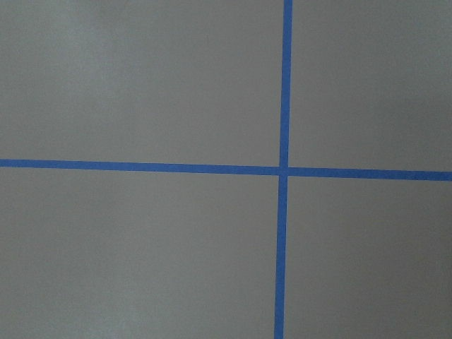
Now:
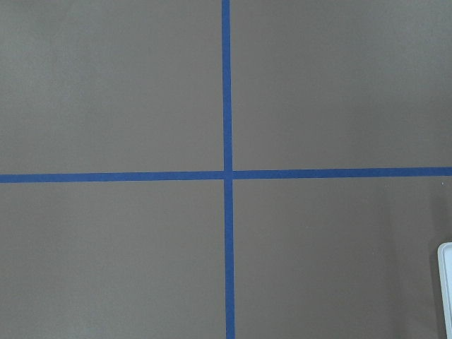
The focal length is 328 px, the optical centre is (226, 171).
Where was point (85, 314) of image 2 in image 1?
[135, 301]
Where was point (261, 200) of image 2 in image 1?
[317, 199]
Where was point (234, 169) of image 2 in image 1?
[289, 165]
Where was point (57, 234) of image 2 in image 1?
[111, 221]
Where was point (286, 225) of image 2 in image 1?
[342, 226]
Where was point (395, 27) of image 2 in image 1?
out of view
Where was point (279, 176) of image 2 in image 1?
[337, 175]
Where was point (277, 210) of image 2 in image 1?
[334, 211]
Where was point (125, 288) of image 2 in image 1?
[175, 278]
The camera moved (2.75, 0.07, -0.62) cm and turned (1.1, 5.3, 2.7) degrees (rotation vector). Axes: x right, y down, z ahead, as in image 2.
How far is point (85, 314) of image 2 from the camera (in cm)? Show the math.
Match in image 1: (135, 301)
Lens distortion: small
Corrected for the turn = (135, 301) rotated by (-1.1, -5.3, -2.7) degrees = (107, 317)
Parallax in x = 107 − 85 = 22 px
Pixels from centre = 107 − 226 = -119 px
Depth = (focal length × move right − pixels from centre × move ahead) ÷ parallax = (328 × 2.75 − (-119) × (-0.62)) ÷ 22 = (902 − 73.78) ÷ 22 = 828.22 ÷ 22 = 37.6 cm
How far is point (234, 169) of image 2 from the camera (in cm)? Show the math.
Match in image 1: (289, 165)
Lens distortion: small
Corrected for the turn = (289, 165) rotated by (-1.1, -5.3, -2.7) degrees = (258, 169)
Parallax in x = 258 − 234 = 24 px
Pixels from centre = 258 − 226 = 32 px
Depth = (focal length × move right − pixels from centre × move ahead) ÷ parallax = (328 × 2.75 − 32 × (-0.62)) ÷ 24 = (902 − (-19.84)) ÷ 24 = 921.84 ÷ 24 = 38.4 cm
